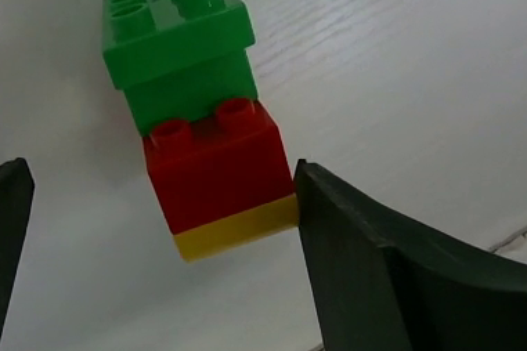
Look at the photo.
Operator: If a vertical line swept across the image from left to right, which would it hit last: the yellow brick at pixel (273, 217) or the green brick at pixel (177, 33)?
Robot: The yellow brick.
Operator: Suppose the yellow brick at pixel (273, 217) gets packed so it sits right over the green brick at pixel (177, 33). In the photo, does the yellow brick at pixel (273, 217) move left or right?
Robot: Left.
